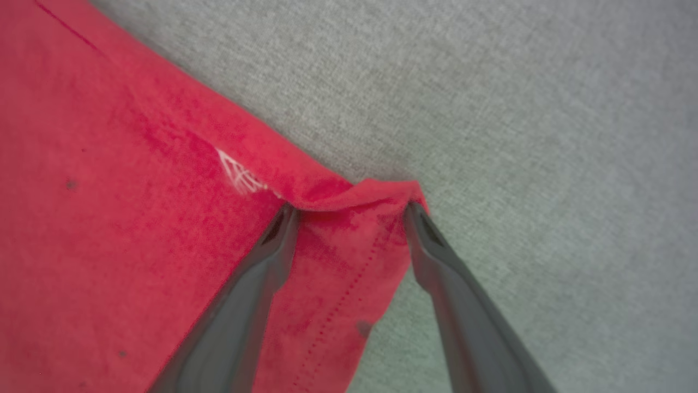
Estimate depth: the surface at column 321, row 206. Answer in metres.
Estimated at 0.089 m.
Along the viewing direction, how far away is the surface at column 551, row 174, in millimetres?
Close to 99 mm.
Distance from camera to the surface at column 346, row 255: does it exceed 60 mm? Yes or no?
Yes.
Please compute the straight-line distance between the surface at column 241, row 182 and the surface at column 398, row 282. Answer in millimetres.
Approximately 67 mm.
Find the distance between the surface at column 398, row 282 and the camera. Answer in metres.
0.100 m.
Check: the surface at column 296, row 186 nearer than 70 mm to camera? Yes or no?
No.
